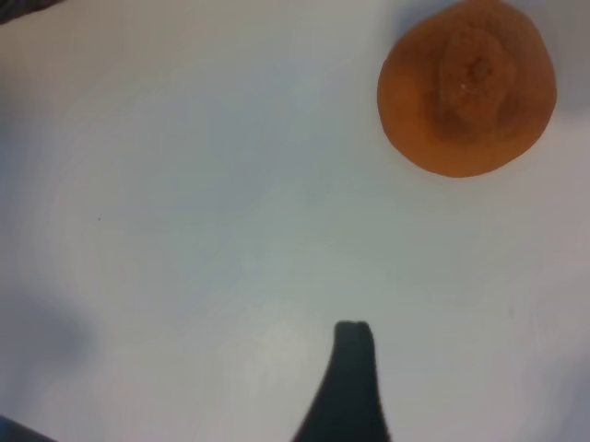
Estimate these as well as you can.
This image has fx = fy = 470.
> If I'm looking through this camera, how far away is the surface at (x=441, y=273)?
The camera is 10.7 inches from the surface at (x=441, y=273).
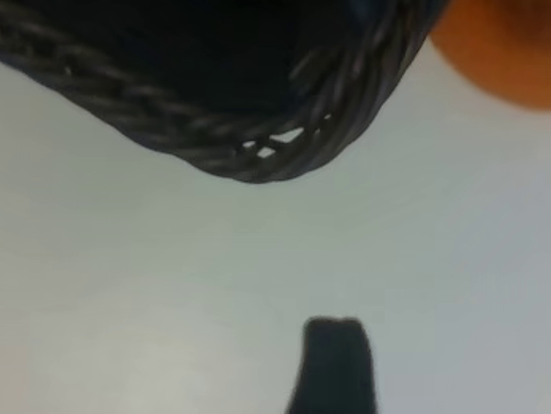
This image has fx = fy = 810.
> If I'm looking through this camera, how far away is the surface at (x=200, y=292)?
The camera is 11.3 inches from the surface at (x=200, y=292).
